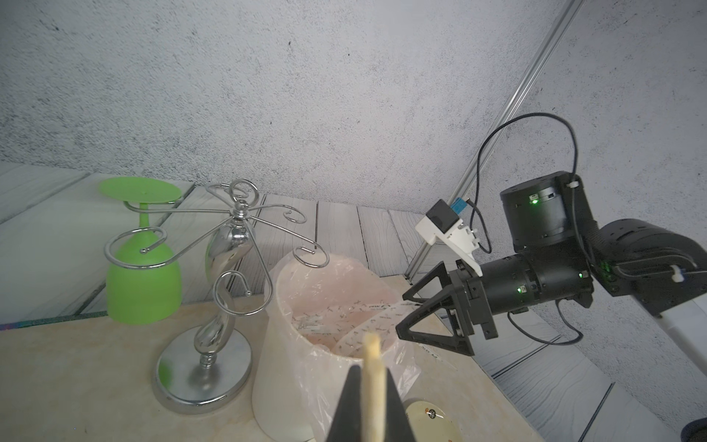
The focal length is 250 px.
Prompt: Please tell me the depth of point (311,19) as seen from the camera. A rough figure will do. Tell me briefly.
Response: Depth: 0.37 m.

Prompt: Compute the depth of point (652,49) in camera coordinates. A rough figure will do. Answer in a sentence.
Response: It's about 0.53 m away.

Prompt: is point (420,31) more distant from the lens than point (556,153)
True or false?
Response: false

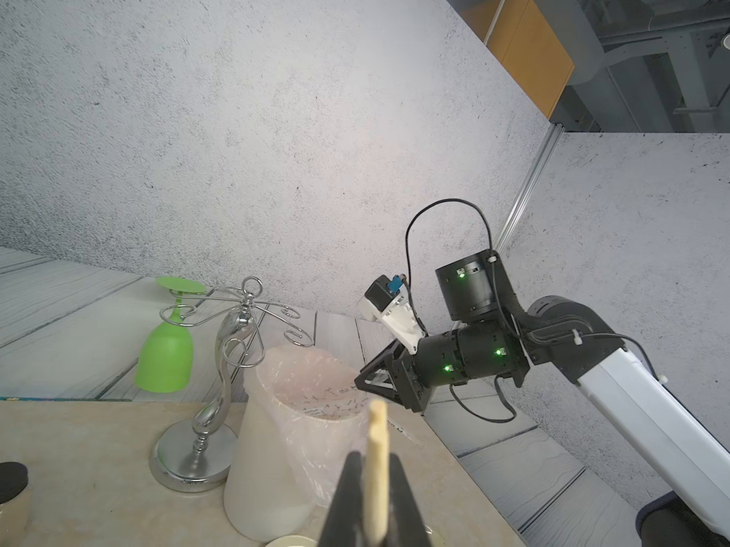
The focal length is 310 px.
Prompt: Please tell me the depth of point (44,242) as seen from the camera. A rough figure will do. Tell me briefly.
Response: Depth: 0.47 m.

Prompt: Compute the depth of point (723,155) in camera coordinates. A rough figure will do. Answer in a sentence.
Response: It's about 0.62 m away.

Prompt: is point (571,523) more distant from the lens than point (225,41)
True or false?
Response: true

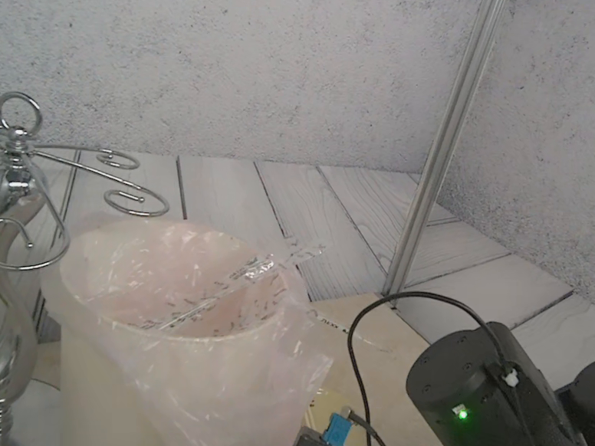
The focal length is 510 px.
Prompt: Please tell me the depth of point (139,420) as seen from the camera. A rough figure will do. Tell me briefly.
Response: Depth: 0.40 m.

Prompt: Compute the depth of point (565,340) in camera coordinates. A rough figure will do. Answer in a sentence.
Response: It's about 0.79 m away.

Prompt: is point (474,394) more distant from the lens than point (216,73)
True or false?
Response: false

